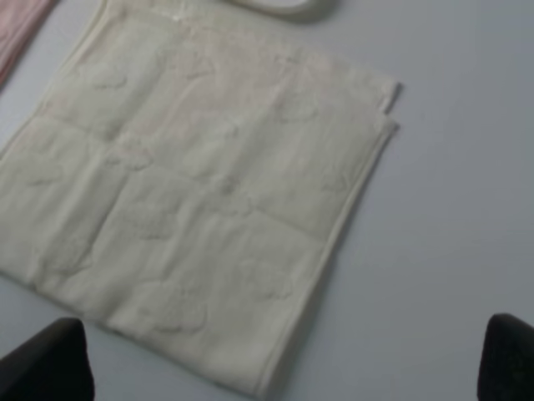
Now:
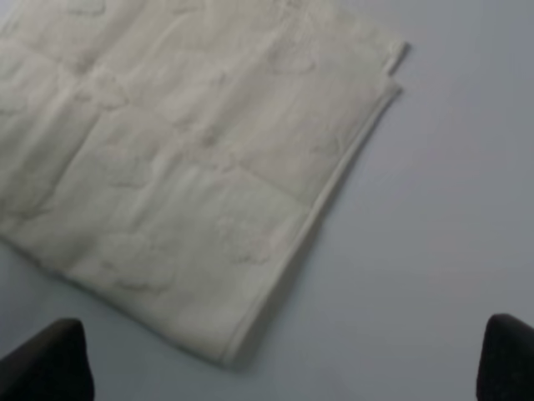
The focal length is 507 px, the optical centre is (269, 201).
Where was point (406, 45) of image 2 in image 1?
[399, 85]
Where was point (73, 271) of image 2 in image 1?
[112, 320]
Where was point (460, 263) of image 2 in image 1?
[472, 282]
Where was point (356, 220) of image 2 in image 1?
[370, 250]
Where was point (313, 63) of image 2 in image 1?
[315, 110]
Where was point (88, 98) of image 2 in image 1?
[117, 161]
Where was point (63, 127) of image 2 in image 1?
[96, 190]
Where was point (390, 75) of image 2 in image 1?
[387, 113]
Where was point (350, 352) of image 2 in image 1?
[376, 376]
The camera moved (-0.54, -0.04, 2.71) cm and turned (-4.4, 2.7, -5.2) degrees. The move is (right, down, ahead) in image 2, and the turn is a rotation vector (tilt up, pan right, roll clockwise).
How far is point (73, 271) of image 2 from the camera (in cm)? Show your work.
Match in image 1: (112, 320)
Lens distortion: small
Corrected for the turn = (112, 320) rotated by (4.4, -2.7, 5.2) degrees = (79, 265)
Parallax in x = 79 − 73 = 6 px, too small to triangulate
Depth ≈ 30.7 cm
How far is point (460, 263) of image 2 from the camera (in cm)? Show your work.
Match in image 1: (472, 282)
Lens distortion: small
Corrected for the turn = (472, 282) rotated by (4.4, -2.7, 5.2) degrees = (437, 258)
Parallax in x = 437 − 460 = -23 px
Pixels from centre = 437 − 269 = 168 px
Depth = (focal length × move right − pixels from centre × move ahead) ÷ parallax = (507 × (-0.54) − 168 × 2.71) ÷ (-23) = (-273.78 − 455.28) ÷ (-23) = -729.06 ÷ (-23) = 31.7 cm
